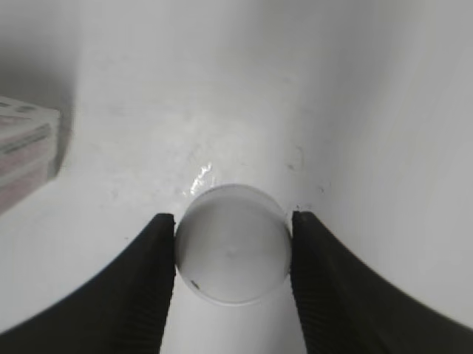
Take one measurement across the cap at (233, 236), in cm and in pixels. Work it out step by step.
True size: about 3.9 cm
Endpoints: (233, 184), (233, 305)
Apparent size = 305 - 184 = 121 px
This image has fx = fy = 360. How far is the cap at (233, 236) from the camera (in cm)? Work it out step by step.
Distance from the camera = focal length * true size / apparent size = 360 * 3.9 / 121 = 11.6 cm
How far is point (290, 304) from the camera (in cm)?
29.2
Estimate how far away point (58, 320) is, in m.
0.065
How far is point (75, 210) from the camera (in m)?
0.271
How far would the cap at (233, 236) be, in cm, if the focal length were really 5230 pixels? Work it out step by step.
Distance from the camera = focal length * true size / apparent size = 5230 * 3.9 / 121 = 168.6 cm
